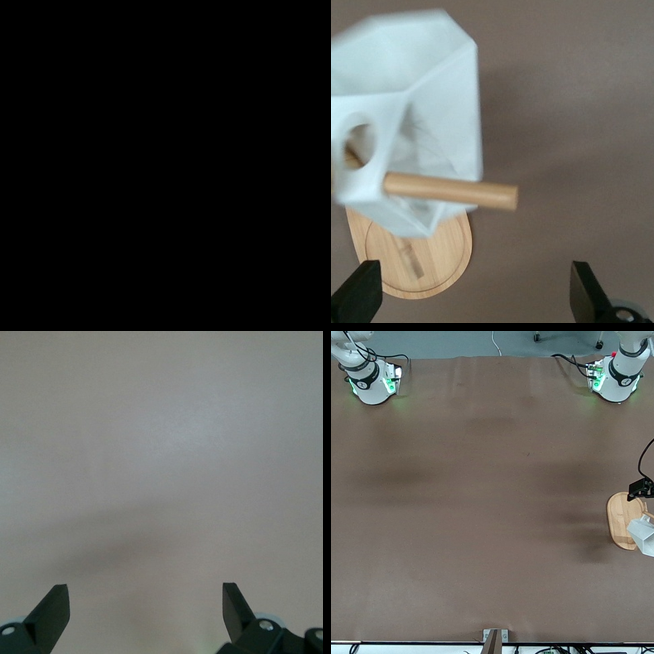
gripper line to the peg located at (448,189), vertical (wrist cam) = up: 5.3 cm
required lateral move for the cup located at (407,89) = left
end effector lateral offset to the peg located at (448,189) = left: 0.9 cm
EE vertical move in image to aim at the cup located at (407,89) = up
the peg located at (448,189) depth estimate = 12.9 cm
